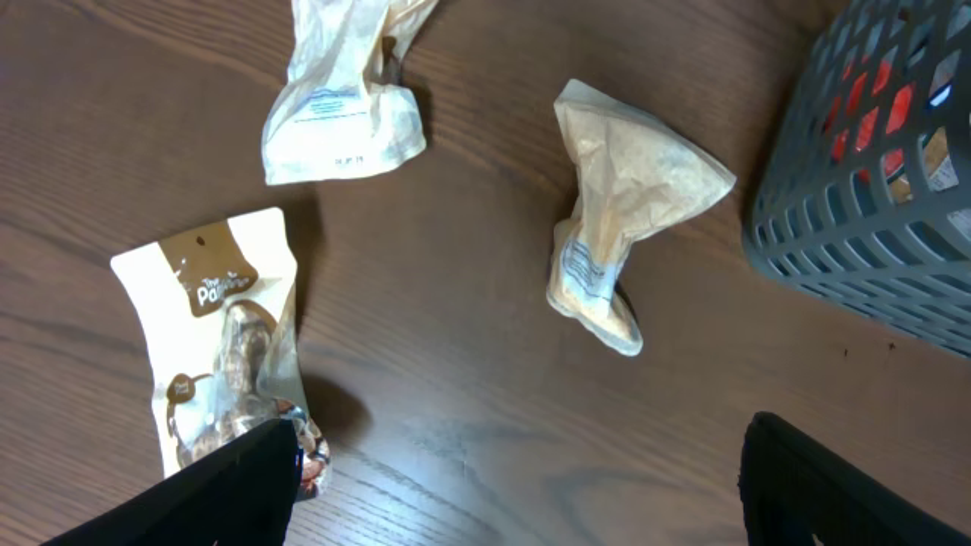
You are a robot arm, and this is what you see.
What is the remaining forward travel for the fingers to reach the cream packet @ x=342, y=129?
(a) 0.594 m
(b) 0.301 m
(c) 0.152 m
b
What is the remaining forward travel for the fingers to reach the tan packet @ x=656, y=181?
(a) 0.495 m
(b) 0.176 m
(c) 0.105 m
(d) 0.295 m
d
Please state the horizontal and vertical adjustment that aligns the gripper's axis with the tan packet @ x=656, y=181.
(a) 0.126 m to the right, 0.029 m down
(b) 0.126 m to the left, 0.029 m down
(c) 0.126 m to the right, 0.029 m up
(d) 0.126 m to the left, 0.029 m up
a
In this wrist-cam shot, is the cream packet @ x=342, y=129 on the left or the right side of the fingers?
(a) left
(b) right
a
